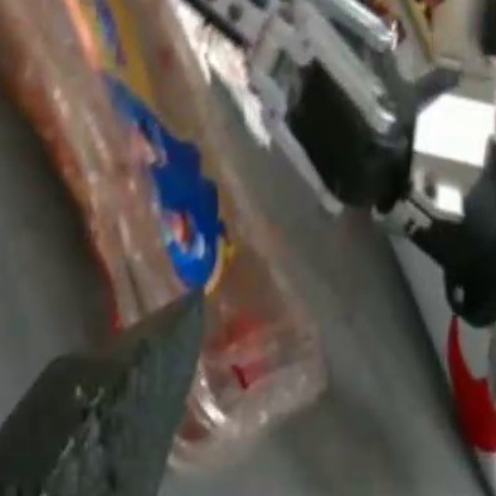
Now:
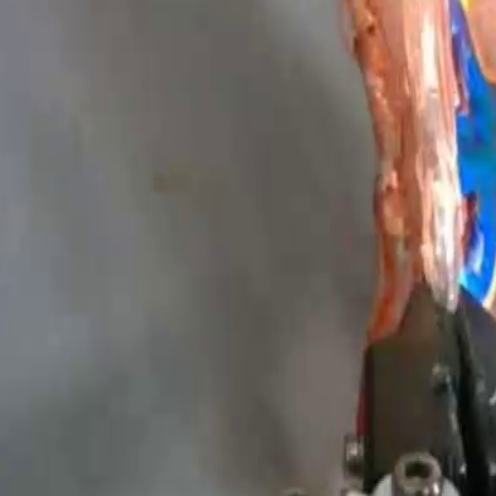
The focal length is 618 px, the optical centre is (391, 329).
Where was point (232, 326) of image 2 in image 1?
[91, 314]
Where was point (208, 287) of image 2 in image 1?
[70, 288]
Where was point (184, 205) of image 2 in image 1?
[48, 233]
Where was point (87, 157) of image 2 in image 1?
out of view
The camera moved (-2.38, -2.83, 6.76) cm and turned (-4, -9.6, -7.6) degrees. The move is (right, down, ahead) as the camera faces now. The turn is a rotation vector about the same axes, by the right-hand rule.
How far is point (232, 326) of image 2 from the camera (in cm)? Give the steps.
Match in image 1: (91, 314)
Lens distortion: small
With the camera's turn undone = (91, 314) rotated by (4, 9.6, 7.6) degrees = (216, 242)
Parallax in y = 242 - 326 = -84 px
Pixels from centre = 242 - 329 = -87 px
Depth = (focal length * move down - pixels from centre * move ahead) / parallax = (618 * (-2.83) - (-87) * 6.76) / (-84) = (-1748.94 - (-588.12)) / (-84) = -1160.82 / (-84) = 13.8 cm
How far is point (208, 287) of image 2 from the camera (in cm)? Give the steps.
Match in image 1: (70, 288)
Lens distortion: small, but non-square pixels can throw off triangulation
Estimated depth: about 14.5 cm
